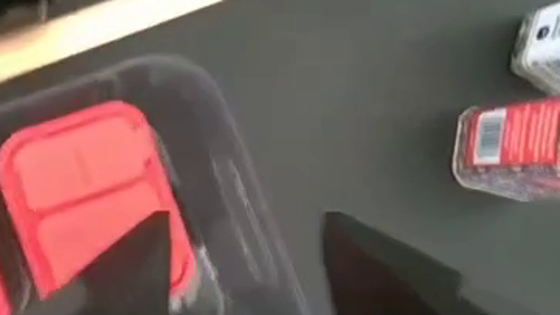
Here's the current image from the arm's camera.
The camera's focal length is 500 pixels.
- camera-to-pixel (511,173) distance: 284 mm
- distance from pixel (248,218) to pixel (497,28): 235 mm
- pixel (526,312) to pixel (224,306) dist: 199 mm
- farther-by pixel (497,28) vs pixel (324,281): 60 mm
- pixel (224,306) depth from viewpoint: 253 mm
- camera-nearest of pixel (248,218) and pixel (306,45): Pixel (248,218)
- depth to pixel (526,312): 71 mm
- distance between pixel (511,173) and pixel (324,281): 112 mm
